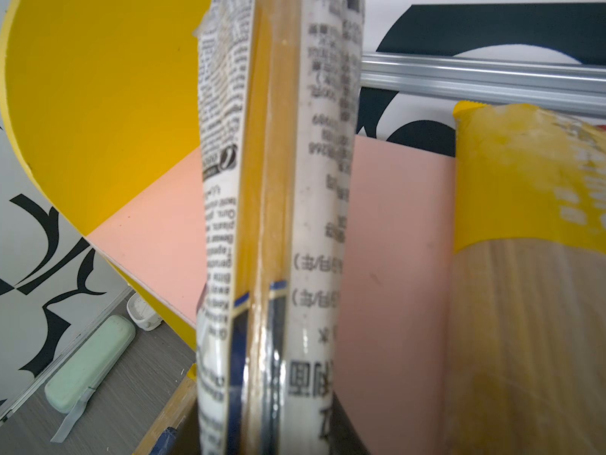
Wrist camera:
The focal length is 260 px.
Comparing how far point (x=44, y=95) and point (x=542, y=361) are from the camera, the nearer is point (x=542, y=361).
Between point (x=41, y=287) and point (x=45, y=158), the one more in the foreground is point (x=45, y=158).
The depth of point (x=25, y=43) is 10.9 centimeters.
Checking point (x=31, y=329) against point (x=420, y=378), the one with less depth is point (x=420, y=378).
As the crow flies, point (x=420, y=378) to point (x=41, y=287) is 69.0 centimeters.
